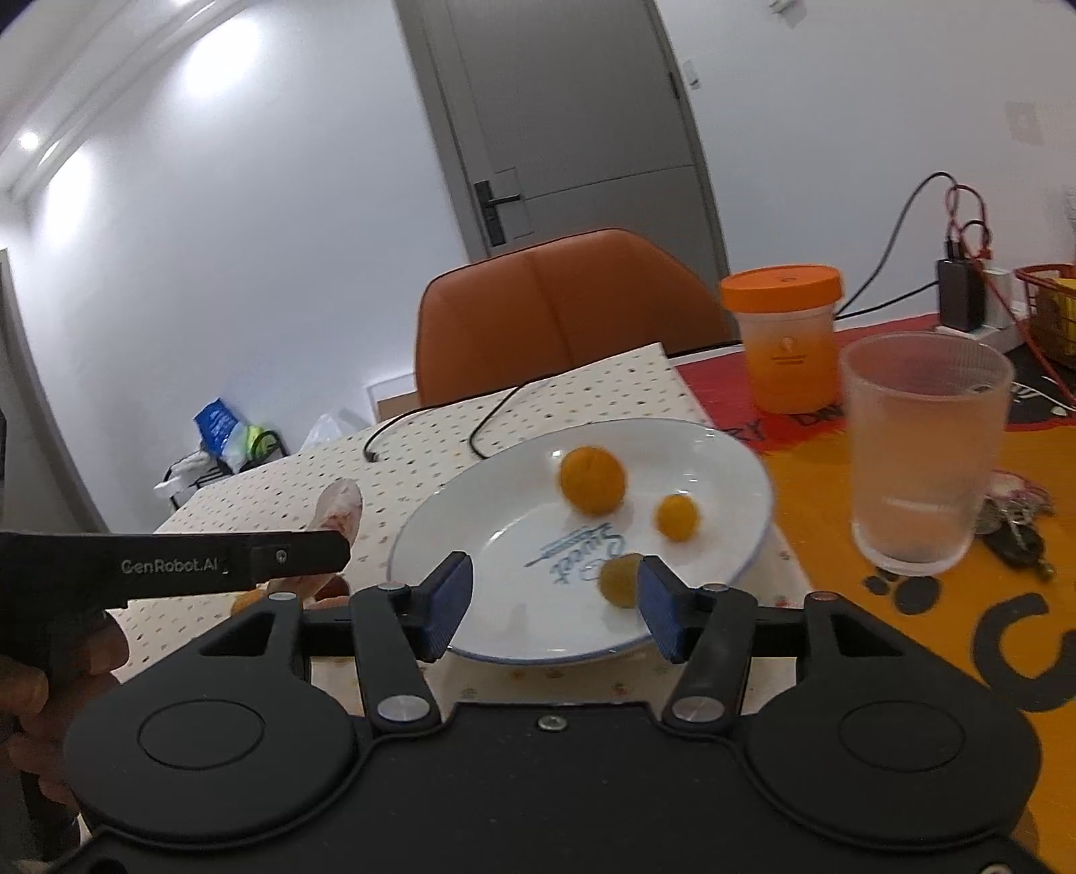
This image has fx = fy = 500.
Does the orange-lidded cup or the small yellow fruit @ (678,517) sit farther from the camera? Answer in JSON. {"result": "orange-lidded cup"}
Does the small yellow fruit @ (678,517) stretch wider than 0.01 meters? Answer in JSON. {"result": true}
